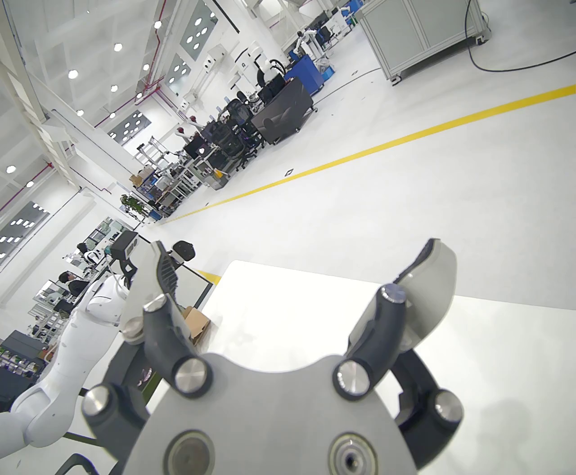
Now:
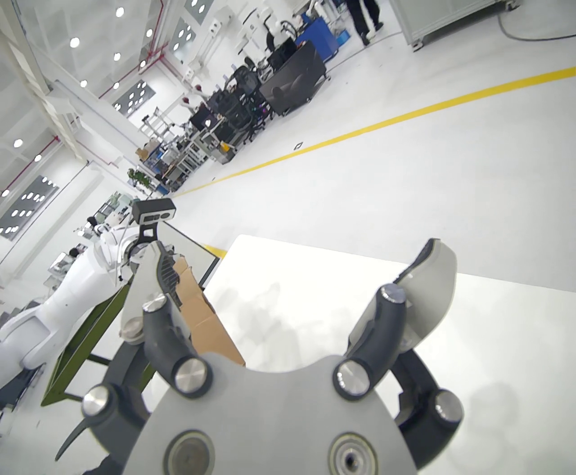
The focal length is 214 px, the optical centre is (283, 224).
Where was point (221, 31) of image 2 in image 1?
[215, 67]
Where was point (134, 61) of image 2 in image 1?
[131, 93]
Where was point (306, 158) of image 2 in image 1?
[296, 184]
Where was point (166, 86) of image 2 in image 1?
[161, 116]
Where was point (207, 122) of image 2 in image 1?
[201, 150]
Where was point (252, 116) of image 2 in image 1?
[244, 145]
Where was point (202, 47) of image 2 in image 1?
[197, 81]
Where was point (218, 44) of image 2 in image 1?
[212, 79]
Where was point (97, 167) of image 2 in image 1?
[90, 193]
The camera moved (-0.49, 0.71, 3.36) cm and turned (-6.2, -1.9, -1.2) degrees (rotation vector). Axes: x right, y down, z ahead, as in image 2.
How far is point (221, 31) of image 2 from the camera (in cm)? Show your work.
In image 1: (215, 67)
Lens distortion: too large to triangulate
Depth ≈ 477.6 cm
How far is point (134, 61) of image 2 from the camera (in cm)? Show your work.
In image 1: (131, 93)
Lens distortion: too large to triangulate
Depth ≈ 577.6 cm
